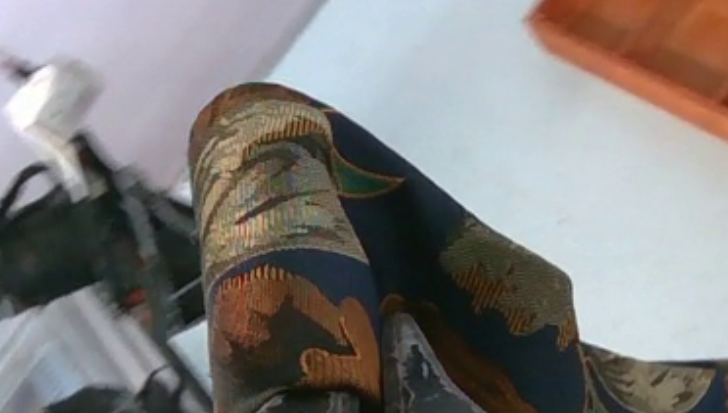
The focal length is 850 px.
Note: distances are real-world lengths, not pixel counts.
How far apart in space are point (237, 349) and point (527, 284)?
0.068m

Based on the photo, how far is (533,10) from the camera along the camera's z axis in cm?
67.0

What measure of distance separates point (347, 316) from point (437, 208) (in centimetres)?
4.9

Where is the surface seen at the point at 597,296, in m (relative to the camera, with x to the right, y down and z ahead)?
(0.170, 0.066, 0.608)

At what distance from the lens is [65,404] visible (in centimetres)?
65.3

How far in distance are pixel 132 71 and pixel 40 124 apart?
0.418 m

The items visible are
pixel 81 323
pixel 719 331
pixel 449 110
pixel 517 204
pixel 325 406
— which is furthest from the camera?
pixel 81 323

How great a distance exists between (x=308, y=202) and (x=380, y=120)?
65.2 cm

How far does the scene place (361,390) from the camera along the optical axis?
0.102m

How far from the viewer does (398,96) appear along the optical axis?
0.776 m

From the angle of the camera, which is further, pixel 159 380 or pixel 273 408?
pixel 159 380

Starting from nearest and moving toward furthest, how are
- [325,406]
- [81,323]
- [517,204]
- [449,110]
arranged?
[325,406], [517,204], [449,110], [81,323]

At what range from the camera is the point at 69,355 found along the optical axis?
879 mm

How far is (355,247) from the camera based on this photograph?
0.409ft

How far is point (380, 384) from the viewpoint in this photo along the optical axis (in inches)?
4.11

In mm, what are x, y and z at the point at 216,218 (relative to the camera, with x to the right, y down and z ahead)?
(-23, 2, 132)

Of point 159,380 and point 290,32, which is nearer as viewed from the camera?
point 159,380

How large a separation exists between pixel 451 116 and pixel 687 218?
8.94 inches

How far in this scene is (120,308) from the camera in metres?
0.506

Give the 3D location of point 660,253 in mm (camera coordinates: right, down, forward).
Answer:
(212, 34, 596)

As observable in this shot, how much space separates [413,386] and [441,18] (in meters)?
0.710

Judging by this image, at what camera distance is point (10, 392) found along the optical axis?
909 mm
